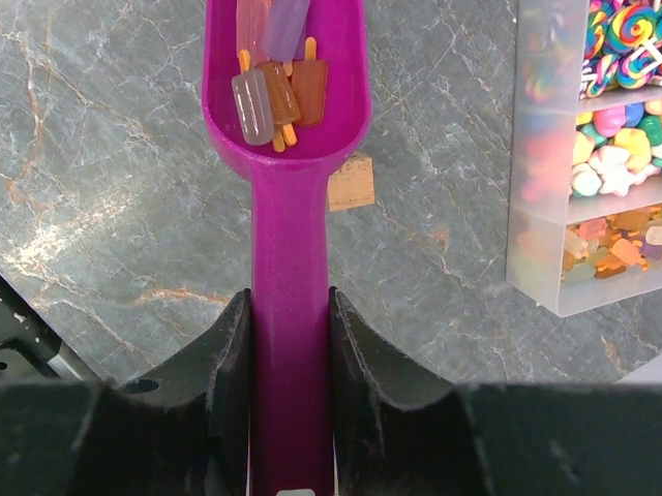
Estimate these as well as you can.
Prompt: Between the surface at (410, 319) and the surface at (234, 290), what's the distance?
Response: About 5.7 inches.

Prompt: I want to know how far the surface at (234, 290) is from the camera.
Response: About 12.3 inches.

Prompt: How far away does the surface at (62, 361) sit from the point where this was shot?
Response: About 11.5 inches.

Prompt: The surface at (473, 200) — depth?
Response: About 13.6 inches.

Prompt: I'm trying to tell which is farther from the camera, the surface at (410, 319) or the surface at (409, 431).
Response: The surface at (410, 319).

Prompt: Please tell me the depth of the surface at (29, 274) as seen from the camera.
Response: About 10.5 inches.

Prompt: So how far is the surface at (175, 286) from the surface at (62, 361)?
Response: About 3.7 inches.

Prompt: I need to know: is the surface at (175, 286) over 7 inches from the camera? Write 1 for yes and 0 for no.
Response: 1

